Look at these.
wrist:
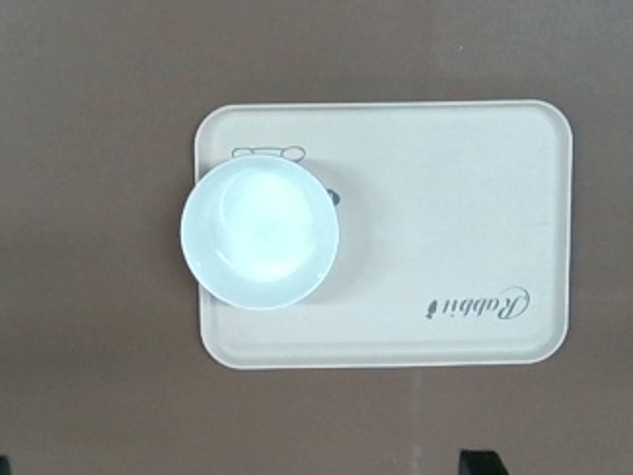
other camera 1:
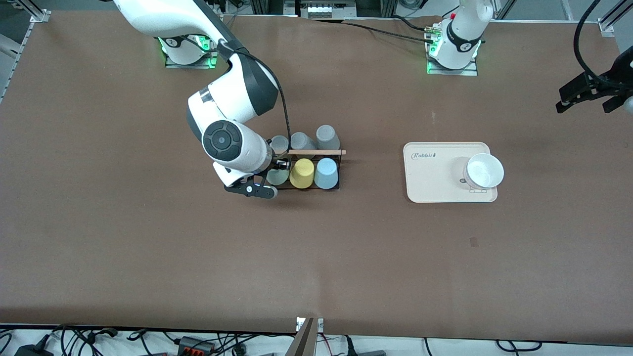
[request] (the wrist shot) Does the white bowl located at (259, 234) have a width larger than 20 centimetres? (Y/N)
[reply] N
